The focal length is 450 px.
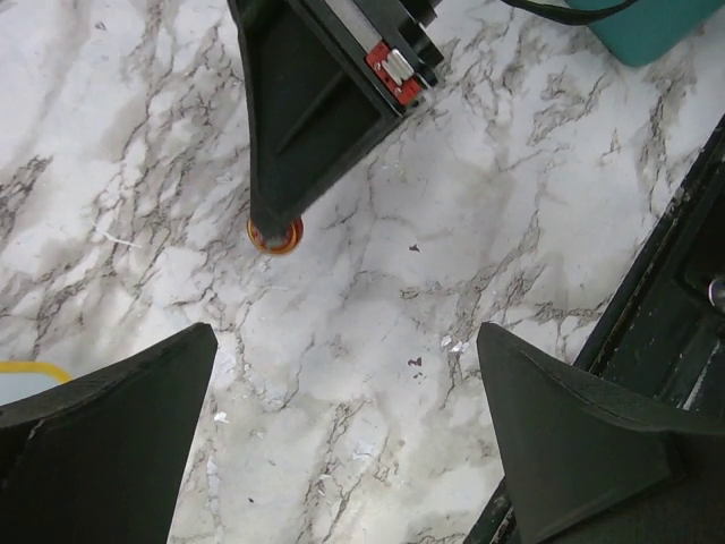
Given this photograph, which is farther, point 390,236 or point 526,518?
point 390,236

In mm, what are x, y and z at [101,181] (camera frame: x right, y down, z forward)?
(-181, -65, 300)

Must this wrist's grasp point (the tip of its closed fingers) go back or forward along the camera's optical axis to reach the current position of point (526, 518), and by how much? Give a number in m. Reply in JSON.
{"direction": "back", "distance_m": 0.043}

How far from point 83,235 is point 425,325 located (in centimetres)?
23.8

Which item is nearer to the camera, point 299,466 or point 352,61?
point 352,61

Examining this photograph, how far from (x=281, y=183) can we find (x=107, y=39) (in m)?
0.243

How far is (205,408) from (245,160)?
0.170m

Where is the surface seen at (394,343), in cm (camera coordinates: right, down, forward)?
(1.9, 4.5, 30.3)

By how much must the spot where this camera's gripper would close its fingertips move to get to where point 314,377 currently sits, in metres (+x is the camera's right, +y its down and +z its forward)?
(-0.028, 0.048, 0.145)

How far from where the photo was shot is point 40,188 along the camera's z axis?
296 mm

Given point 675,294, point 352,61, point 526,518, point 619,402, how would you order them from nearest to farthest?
point 619,402 < point 526,518 < point 352,61 < point 675,294

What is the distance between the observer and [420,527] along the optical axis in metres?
0.286

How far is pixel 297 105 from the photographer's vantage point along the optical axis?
16.6 cm

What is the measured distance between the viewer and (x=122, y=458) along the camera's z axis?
9.4 cm

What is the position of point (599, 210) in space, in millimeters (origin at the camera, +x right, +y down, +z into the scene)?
(176, -51, 332)

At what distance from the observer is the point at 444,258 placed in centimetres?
31.5

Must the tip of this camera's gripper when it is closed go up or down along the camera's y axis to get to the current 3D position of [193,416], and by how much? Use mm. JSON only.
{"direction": "down", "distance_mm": 22}

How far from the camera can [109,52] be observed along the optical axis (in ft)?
1.033

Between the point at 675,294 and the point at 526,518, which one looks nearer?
the point at 526,518

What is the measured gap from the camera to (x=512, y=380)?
0.380 feet

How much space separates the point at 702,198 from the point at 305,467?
35.7cm

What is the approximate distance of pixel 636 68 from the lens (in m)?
0.354

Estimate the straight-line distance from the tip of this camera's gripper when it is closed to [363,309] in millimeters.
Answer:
155

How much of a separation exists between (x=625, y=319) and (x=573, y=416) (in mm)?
284

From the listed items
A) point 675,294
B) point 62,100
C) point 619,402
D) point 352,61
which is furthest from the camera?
point 675,294

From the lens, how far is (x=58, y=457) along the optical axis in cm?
7.4

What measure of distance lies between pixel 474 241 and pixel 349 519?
20.4 cm
